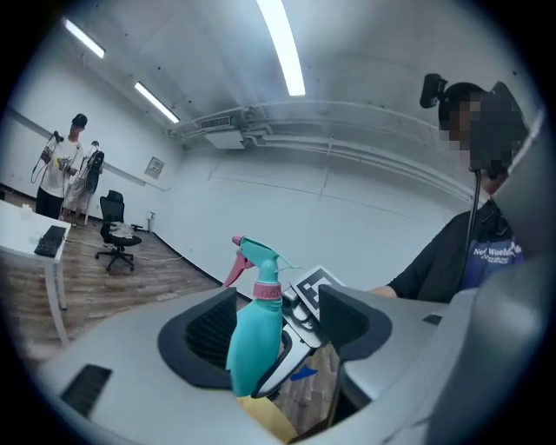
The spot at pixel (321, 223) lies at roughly 2.33 metres from the camera.
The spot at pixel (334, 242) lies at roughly 2.21 metres from the camera.
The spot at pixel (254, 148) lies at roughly 3.15 metres from the camera.
